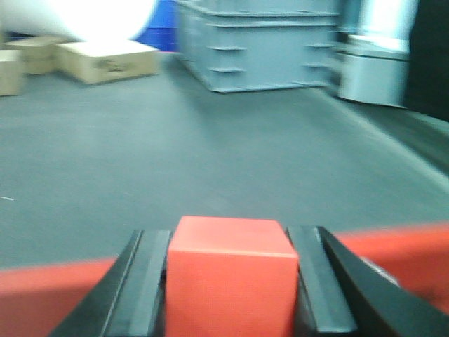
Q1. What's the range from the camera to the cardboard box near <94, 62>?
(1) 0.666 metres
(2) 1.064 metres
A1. 2

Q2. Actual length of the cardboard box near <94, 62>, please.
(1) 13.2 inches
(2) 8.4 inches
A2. 1

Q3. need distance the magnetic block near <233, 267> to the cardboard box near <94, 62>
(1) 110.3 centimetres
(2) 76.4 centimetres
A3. 1

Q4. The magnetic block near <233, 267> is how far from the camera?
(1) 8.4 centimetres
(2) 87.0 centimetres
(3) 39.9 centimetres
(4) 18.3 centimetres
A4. 1

